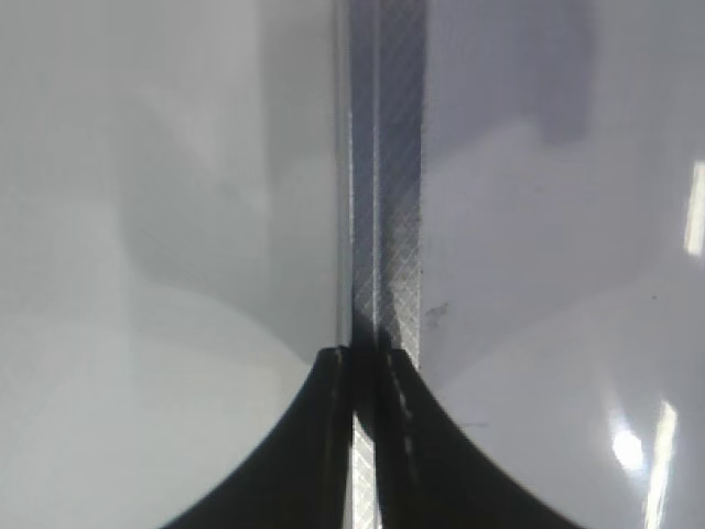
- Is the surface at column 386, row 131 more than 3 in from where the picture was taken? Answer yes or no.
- yes
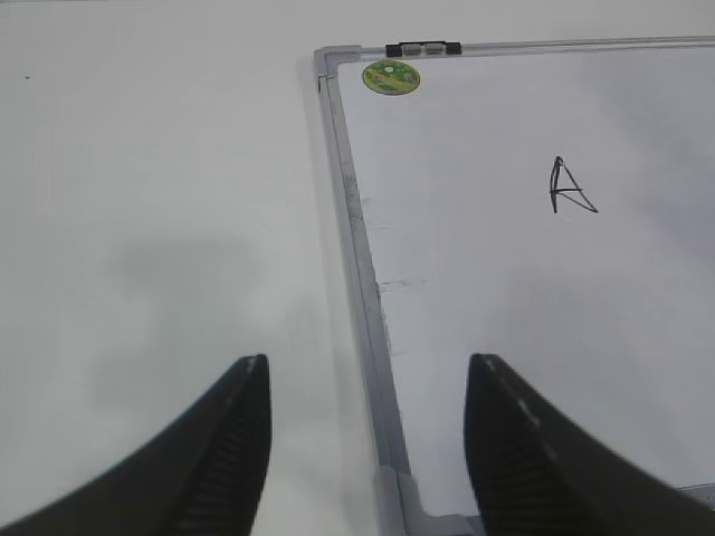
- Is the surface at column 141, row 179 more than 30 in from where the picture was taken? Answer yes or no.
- no
